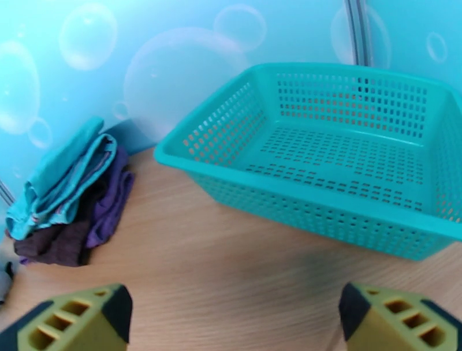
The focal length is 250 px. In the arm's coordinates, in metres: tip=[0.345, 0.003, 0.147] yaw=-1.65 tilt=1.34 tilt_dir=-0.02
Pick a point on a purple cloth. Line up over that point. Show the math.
Purple cloth: at (112, 199)
Spot straight below the gripper: (279, 346)
Offset right in the image ≈ -0.241 m
Offset up in the image ≈ 0.218 m
Image right, in the arm's axes = (cos(yaw), sin(yaw)) = (cos(-1.65), sin(-1.65)) = (-0.079, -0.997)
Image up, in the arm's axes = (-sin(yaw), cos(yaw)) = (0.997, -0.079)
Move = offset right × image right + offset up × image up = -0.241 × (-0.079, -0.997) + 0.218 × (0.997, -0.079) = (0.236, 0.223) m
New position = tip + move = (0.345, 0.003) + (0.236, 0.223) = (0.581, 0.226) m
Distance to move = √(0.236² + 0.223²) = 0.325 m
Lined up to begin with (within 0.02 m)? 0.325 ≥ 0.02, so no
